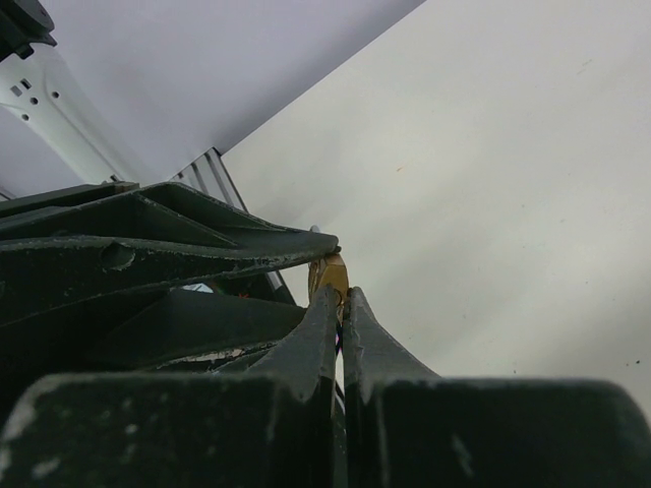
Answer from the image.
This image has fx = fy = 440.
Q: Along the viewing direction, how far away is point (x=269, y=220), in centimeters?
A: 63.1 cm
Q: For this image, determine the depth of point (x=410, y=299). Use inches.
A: 18.3 in
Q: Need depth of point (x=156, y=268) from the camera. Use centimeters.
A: 14.1 cm
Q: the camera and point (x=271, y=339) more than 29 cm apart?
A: no
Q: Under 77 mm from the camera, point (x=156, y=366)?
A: no
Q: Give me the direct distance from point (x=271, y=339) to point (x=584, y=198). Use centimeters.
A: 39.6 cm
